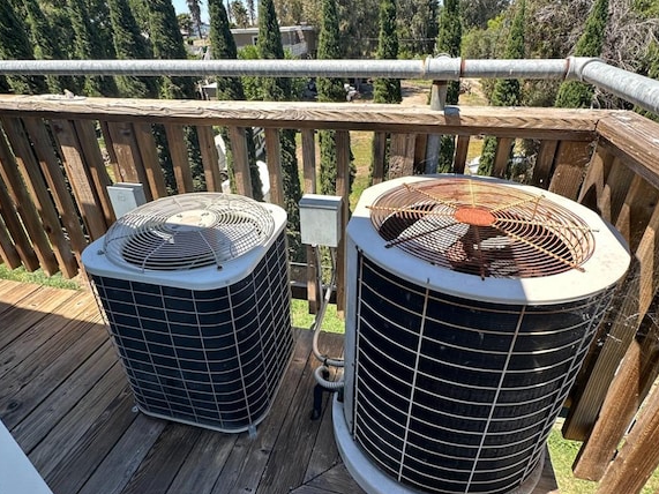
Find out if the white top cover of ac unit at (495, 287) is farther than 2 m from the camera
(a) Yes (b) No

(b)

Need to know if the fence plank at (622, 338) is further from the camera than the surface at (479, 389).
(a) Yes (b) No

(a)

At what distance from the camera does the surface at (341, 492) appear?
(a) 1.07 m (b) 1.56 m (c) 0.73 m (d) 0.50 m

(b)

